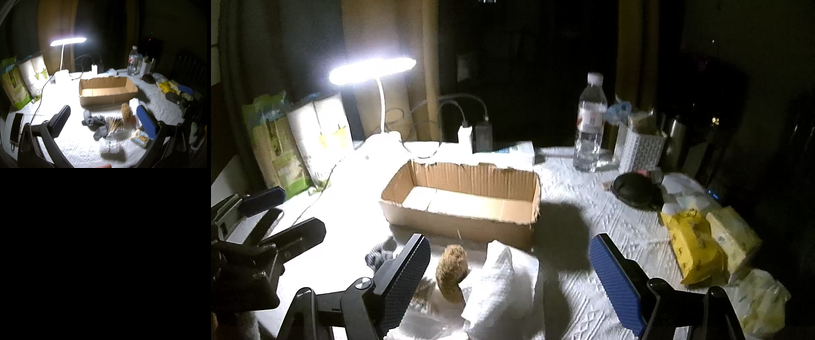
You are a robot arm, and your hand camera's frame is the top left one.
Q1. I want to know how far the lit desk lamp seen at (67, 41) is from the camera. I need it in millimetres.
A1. About 250 mm from the camera.

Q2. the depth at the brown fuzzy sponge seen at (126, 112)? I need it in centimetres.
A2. 24.6 cm or so.

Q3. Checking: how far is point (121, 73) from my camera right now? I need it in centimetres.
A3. Maybe 61.7 cm.

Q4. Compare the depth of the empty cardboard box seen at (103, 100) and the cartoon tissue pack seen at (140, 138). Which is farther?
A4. It's the empty cardboard box.

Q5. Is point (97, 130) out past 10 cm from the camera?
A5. Yes.

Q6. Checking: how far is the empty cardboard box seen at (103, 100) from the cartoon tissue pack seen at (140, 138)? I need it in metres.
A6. I get 0.212 m.

